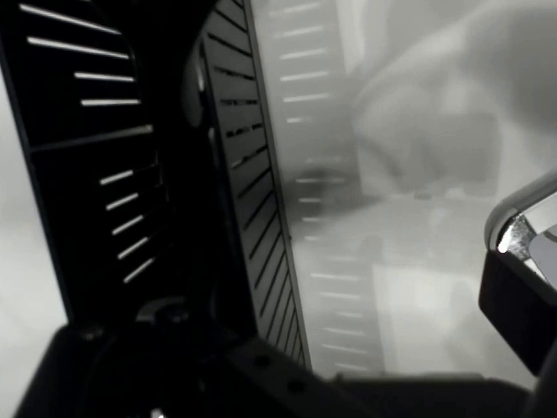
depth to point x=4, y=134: 27.2 centimetres
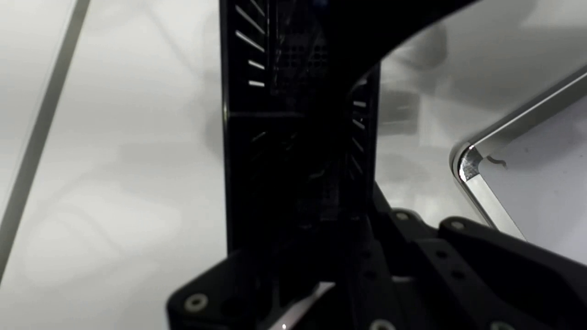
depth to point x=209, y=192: 29.2 centimetres
